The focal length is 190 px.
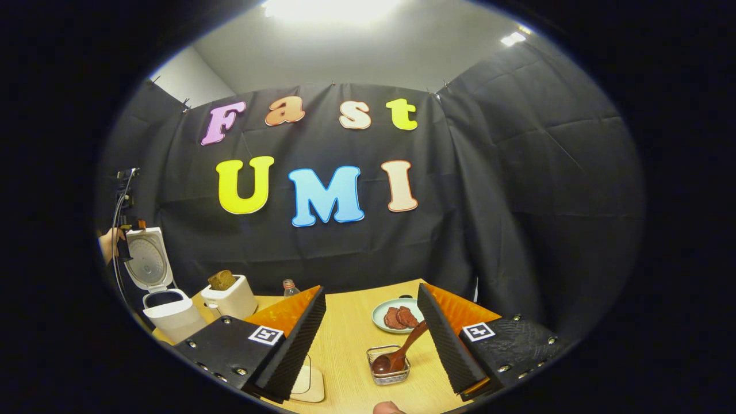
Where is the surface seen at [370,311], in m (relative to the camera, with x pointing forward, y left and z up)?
(0.560, -0.004, -0.401)

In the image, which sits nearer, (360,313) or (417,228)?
(360,313)

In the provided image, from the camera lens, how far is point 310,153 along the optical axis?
34.11 inches

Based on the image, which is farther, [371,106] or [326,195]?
[371,106]

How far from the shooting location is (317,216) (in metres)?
0.85

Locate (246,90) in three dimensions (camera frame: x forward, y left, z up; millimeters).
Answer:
(774, 833, 921)

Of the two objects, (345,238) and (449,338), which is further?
(345,238)

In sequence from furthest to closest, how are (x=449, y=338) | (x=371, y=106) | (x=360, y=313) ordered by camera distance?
(x=371, y=106)
(x=360, y=313)
(x=449, y=338)

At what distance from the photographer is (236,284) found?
0.46 metres

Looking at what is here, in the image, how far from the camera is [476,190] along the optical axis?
2.797 feet

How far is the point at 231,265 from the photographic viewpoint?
0.71 meters

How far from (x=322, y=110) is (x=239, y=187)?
0.67 meters

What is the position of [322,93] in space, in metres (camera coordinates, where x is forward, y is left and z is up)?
(0.921, 0.294, 0.833)

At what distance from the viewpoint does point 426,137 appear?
40.30 inches

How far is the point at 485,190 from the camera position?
81.4 centimetres

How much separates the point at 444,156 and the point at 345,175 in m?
0.59

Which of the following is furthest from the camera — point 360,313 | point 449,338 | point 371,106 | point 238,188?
point 371,106

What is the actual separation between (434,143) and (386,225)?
2.146 ft

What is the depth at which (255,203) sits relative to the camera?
30.27 inches

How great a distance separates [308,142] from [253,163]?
31.0 centimetres

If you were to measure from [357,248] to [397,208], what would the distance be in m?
0.30

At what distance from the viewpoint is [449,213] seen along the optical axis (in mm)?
948

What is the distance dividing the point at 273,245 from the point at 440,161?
103.8cm
